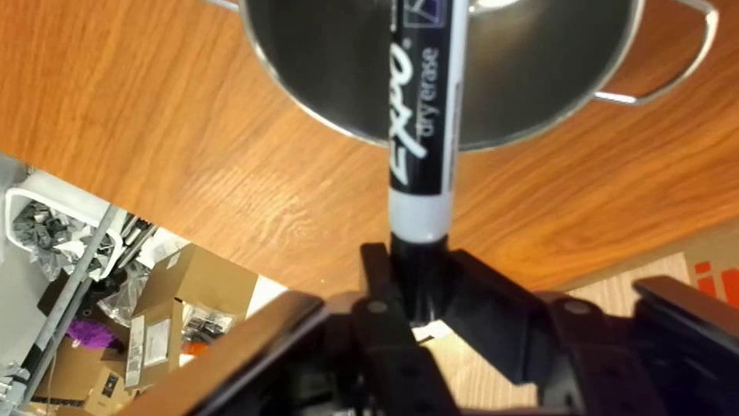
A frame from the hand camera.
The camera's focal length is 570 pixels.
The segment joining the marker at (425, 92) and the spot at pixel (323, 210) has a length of 224mm.
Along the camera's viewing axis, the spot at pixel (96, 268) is 1699mm out.
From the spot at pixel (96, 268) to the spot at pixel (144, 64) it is 1618mm.
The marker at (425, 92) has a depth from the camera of 130mm.
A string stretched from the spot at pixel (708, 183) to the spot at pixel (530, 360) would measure 193mm.
